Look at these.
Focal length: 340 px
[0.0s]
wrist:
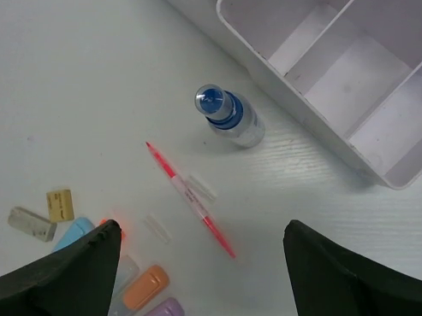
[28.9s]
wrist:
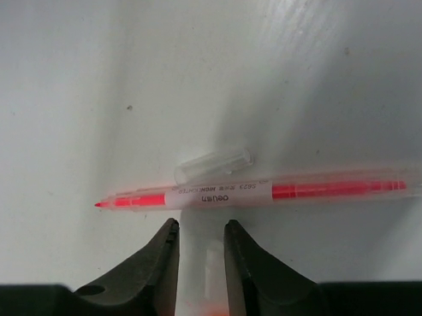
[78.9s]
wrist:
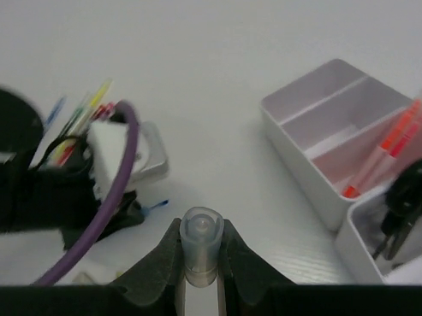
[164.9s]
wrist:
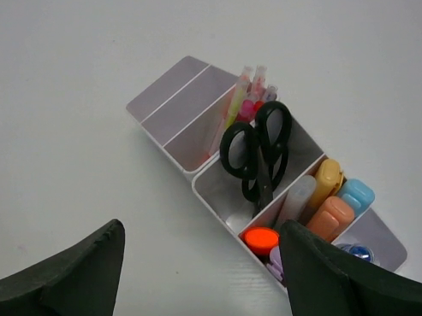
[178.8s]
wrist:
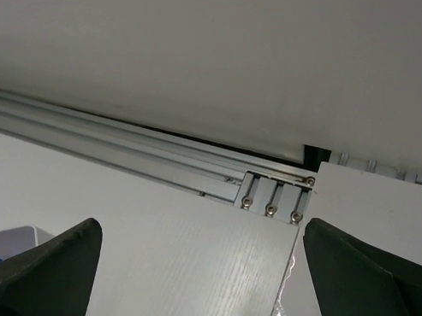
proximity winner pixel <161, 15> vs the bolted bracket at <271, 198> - Pixel <161, 15>
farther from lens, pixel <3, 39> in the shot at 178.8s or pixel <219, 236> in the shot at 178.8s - Pixel <3, 39> in the shot at 178.8s
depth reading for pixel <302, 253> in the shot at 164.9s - 4.5 inches
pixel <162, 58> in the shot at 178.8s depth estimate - 14.2 inches
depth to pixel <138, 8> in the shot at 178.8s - 12.3 inches
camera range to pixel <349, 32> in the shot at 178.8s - 10.0 inches
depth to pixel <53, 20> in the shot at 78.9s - 22.9 inches
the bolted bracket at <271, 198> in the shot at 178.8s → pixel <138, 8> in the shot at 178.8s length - 9.5 inches
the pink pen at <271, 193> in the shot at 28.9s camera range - 5.1 inches
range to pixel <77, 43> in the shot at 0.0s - 14.0 inches
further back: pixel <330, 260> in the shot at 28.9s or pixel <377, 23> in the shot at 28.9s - Pixel <330, 260> in the shot at 28.9s
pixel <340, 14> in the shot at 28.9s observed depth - 4.1 inches
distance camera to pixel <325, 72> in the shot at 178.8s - 11.6 inches
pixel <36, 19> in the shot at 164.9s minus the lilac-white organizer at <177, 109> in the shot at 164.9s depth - 8.5 inches
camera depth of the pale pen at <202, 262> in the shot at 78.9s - 4.5 inches
